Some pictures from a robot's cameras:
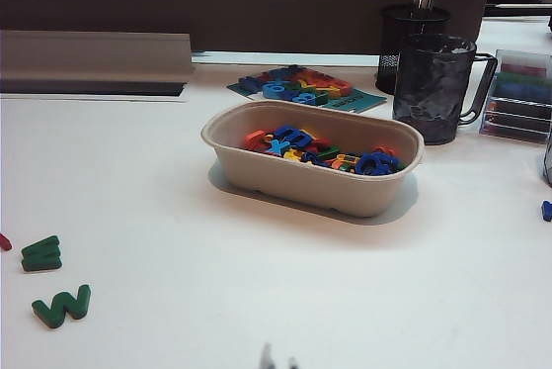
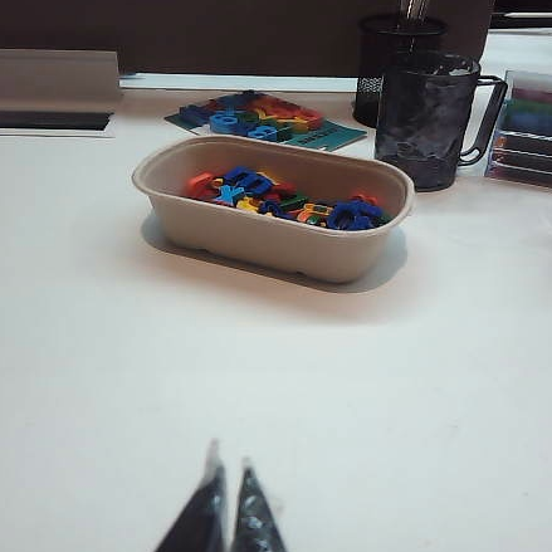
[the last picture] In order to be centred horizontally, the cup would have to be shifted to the left.
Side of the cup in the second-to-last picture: right.
